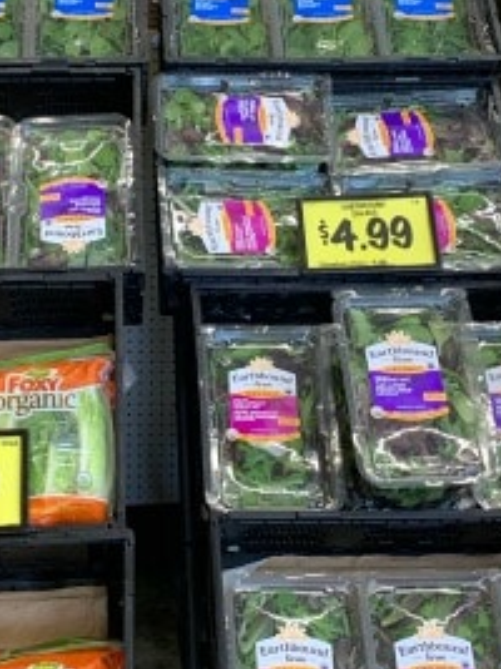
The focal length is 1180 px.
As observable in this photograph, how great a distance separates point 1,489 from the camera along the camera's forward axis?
188cm

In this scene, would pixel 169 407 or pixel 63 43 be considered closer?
pixel 63 43

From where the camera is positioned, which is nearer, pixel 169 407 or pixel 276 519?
pixel 276 519

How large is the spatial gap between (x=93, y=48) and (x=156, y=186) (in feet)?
1.13

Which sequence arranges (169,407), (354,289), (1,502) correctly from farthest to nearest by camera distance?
(169,407)
(354,289)
(1,502)

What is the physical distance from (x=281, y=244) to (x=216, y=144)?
255 millimetres

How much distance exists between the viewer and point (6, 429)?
1969mm

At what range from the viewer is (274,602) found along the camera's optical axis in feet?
6.62

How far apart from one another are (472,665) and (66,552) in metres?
0.70

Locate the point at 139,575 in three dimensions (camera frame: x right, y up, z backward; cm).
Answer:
(-29, -61, -305)

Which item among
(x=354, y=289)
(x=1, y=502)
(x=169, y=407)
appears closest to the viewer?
(x=1, y=502)

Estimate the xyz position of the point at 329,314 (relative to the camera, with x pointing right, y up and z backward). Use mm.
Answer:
(152, 41, -2323)

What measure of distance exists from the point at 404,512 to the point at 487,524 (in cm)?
16

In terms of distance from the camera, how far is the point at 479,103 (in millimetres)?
2576

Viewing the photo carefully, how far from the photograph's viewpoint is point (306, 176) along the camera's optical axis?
2429mm

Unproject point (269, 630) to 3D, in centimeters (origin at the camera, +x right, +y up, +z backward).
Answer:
(3, -48, -198)

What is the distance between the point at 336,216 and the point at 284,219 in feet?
0.38

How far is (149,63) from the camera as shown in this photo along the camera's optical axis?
8.62 feet

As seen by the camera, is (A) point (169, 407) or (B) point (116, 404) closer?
(B) point (116, 404)

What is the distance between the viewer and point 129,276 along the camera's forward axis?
219 centimetres

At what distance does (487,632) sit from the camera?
6.65 feet

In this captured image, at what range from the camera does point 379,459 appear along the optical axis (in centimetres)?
203

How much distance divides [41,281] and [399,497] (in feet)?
2.40
